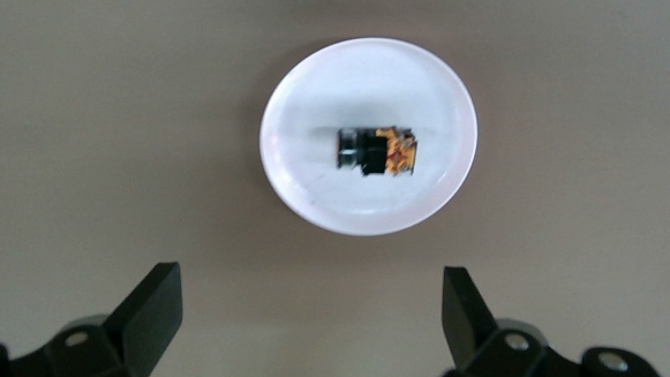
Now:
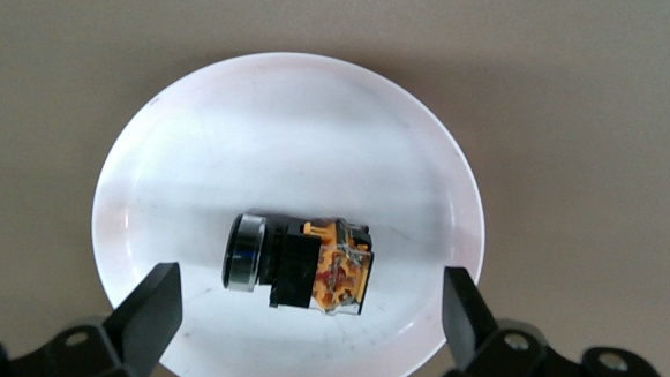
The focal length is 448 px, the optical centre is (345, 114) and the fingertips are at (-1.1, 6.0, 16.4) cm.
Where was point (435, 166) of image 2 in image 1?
[445, 89]
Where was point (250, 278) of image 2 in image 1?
[353, 162]
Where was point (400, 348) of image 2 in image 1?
[435, 195]
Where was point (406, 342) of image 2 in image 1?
[437, 191]
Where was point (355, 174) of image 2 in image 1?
[401, 99]
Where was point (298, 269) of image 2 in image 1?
[377, 154]
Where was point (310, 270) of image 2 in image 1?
[383, 154]
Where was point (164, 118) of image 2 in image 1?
[291, 82]
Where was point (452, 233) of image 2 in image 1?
[459, 125]
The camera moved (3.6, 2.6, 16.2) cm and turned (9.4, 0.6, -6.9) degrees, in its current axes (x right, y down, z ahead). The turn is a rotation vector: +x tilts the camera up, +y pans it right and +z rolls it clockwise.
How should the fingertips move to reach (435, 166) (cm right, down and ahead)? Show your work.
Match in image 1: (445, 89)
Lens distortion: small
Corrected for the turn = (445, 89) rotated by (-9.4, -0.6, 6.9) degrees = (439, 175)
Disparity in y = 175 − 166 = 9 px, too small to triangulate
Depth by eye ≈ 21.6 cm
Right of the camera = (x − centre x) × depth ÷ focal length = (435 − 345) × 21.6 ÷ 448 = 4.3 cm
Down from the camera = (y − centre y) × depth ÷ focal length = (166 − 114) × 21.6 ÷ 448 = 2.5 cm
From the fingertips = (right, down, depth) − fingertips = (4.3, 2.5, 21.6) − (-1.1, 6.0, 16.4) = (5.4, -3.5, 5.2) cm
Between the fingers? no
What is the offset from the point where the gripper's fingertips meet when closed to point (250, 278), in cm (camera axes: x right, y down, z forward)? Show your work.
Match in image 1: (353, 162)
Lens distortion: small
Corrected for the turn = (353, 162) rotated by (-9.4, -0.6, 6.9) degrees = (338, 239)
Disparity in x = 338 − 250 = 88 px
Pixels from centre = 338 − 345 = -7 px
Depth = (focal length × move right − pixels from centre × move ahead) ÷ disparity = (448 × 3.6 − (-7) × 16.2) ÷ 88 = (1612.8 − (-113.4)) ÷ 88 = 1726.2 ÷ 88 = 19.6 cm
Right of the camera = (x − centre x) × depth ÷ focal length = (250 − 345) × 19.6 ÷ 448 = -4.2 cm
Down from the camera = (y − centre y) × depth ÷ focal length = (278 − 114) × 19.6 ÷ 448 = 7.2 cm
From the fingertips = (right, down, depth) − fingertips = (-4.2, 7.2, 19.6) − (-1.1, 6.0, 16.4) = (-3.1, 1.2, 3.2) cm
Between the fingers? no
